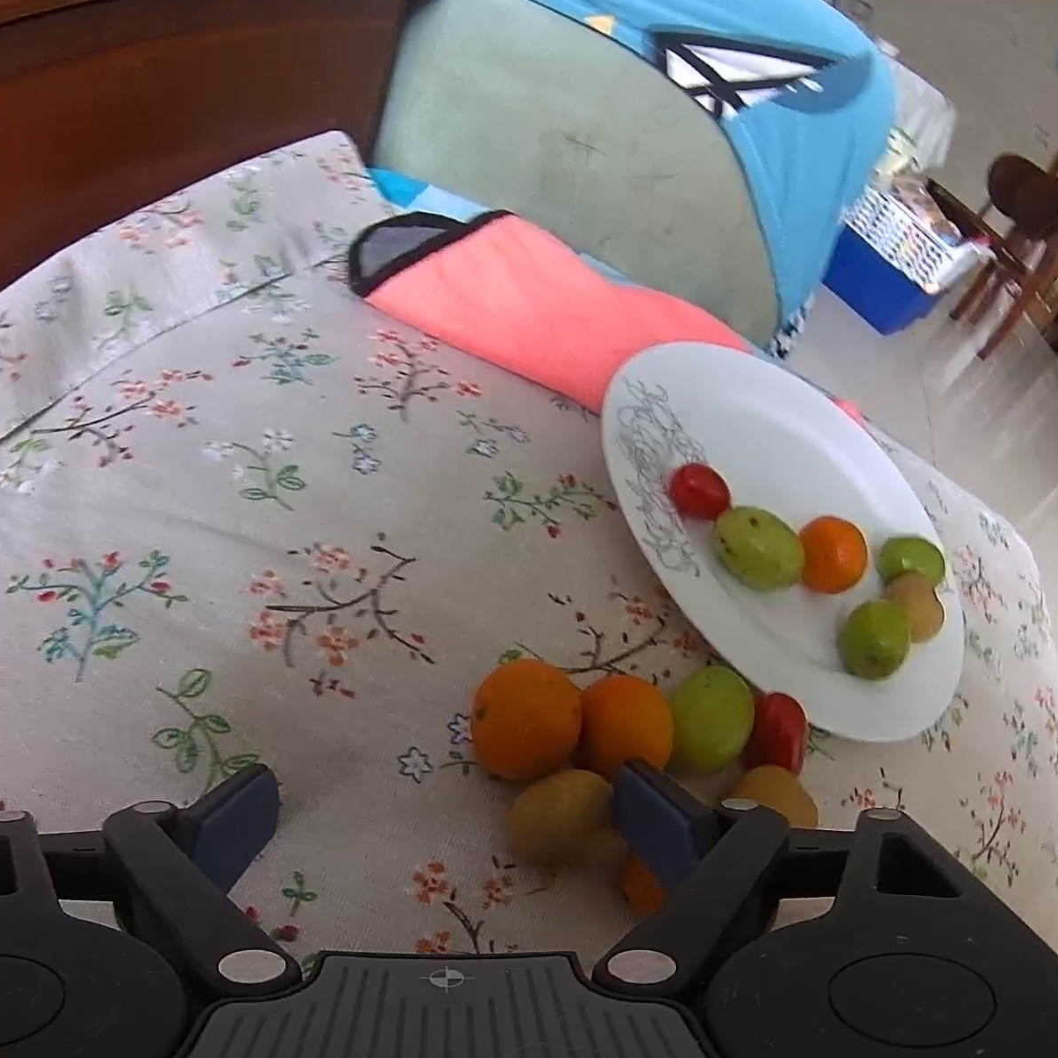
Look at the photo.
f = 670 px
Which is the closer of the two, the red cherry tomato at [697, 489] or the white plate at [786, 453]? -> The red cherry tomato.
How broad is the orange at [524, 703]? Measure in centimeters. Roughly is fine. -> ~3cm.
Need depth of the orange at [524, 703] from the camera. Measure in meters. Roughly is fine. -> ~0.16m.
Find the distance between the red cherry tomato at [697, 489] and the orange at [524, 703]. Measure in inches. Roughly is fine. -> ~5in.
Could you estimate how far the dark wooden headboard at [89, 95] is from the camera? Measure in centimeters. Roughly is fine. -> ~18cm.
